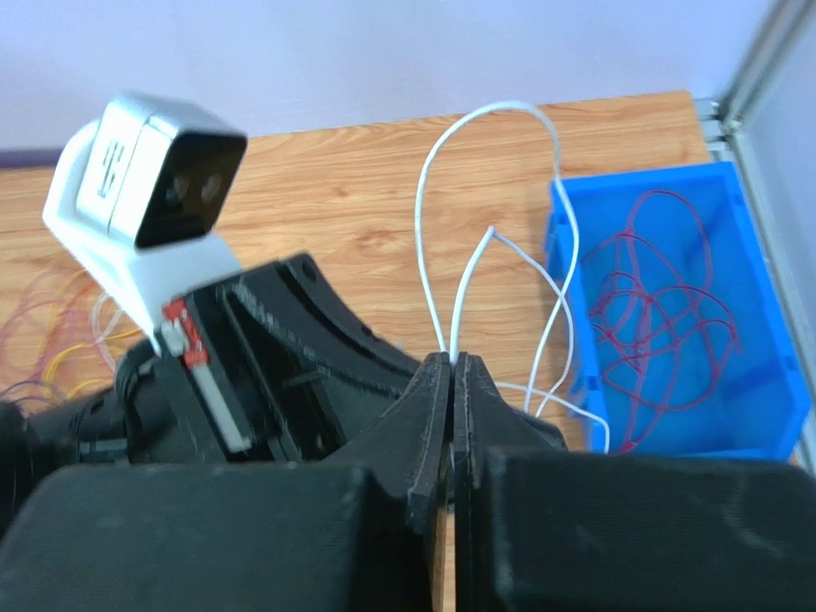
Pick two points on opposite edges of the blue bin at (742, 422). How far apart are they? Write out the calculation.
True size ≈ 15.0 cm
Edges: (574, 316), (779, 311)
Size in the image = √((779 − 574)² + (316 − 311)²) = 205 px
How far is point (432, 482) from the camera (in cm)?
6.7
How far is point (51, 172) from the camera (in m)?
0.640
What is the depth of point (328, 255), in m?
0.572
